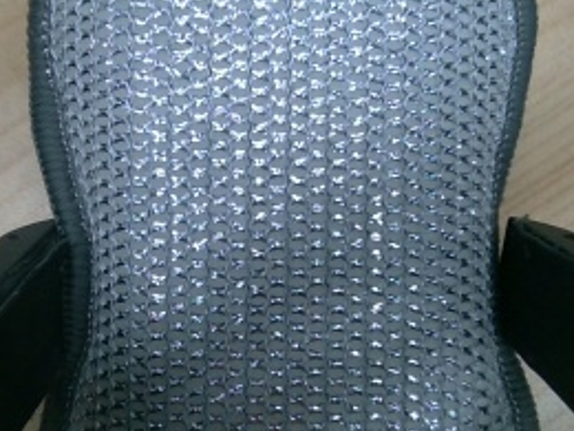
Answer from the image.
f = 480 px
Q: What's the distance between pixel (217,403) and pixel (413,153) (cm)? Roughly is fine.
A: As the crow flies, pixel (217,403) to pixel (413,153) is 5 cm.
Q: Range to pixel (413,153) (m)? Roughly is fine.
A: Along the camera's viewing axis, pixel (413,153) is 0.08 m out.
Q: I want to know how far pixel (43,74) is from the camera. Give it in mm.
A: Seen from the camera, pixel (43,74) lies at a depth of 74 mm.
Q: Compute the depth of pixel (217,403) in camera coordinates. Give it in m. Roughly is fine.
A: In this image, the depth of pixel (217,403) is roughly 0.08 m.
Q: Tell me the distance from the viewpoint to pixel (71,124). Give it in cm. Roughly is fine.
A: Relative to the camera, pixel (71,124) sits at a depth of 7 cm.
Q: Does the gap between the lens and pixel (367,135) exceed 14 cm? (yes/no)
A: No.
